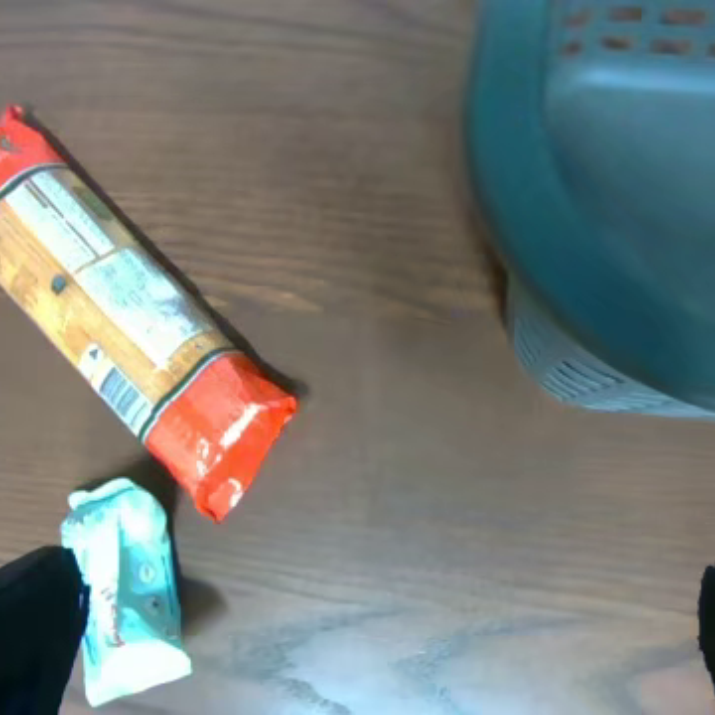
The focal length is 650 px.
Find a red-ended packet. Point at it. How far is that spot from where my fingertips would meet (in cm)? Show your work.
Where the fingertips would meet: pixel (383, 586), depth ≈ 9.5 cm
Red-ended packet: pixel (181, 386), depth ≈ 37.6 cm
Forward = object depth − fingertip depth = 37.6 − 9.5 = 28.1 cm
Right of the fingertips ≈ -12.1 cm
Down from the fingertips ≈ -1.7 cm
Distance = √(forward² + right² + down²) = √(28.1² + (-12.1)² + (-1.7)²) = 30.6 cm
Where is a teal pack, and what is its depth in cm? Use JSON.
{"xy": [116, 537], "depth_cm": 35.6}
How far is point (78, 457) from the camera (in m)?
0.41
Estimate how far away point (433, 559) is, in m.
0.39
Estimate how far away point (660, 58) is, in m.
0.41
